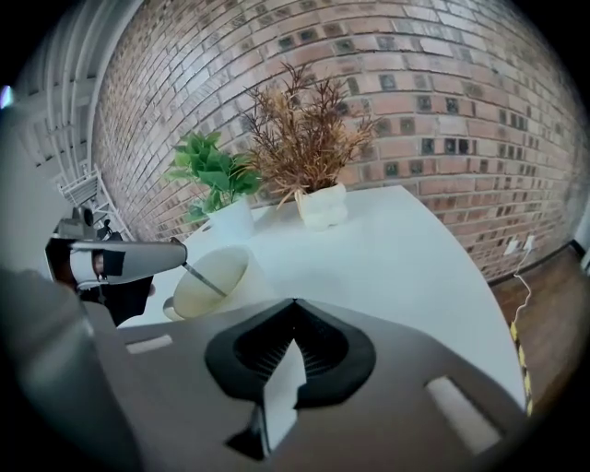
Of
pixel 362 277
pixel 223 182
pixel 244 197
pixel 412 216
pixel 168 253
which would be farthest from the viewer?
pixel 244 197

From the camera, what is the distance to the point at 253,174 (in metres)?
0.309

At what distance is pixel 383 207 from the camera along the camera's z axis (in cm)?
28.1

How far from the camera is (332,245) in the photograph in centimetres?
23.8

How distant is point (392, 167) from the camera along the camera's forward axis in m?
0.331

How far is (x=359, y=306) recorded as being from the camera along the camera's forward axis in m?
0.142

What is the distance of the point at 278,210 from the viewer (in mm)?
433

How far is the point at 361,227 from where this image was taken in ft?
0.830

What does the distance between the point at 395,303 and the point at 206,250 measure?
44.8cm

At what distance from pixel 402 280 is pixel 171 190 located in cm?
95.0

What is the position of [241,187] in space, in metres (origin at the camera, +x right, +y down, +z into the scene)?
(-0.131, -0.107, 0.317)

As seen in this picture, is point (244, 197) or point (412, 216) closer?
point (412, 216)

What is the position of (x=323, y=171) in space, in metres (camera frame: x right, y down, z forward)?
(0.043, -0.096, 0.210)

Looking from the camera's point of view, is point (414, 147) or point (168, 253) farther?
point (414, 147)

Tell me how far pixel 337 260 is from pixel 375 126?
35.6 cm

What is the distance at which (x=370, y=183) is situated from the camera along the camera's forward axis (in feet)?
1.238

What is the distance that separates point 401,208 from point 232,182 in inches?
14.78
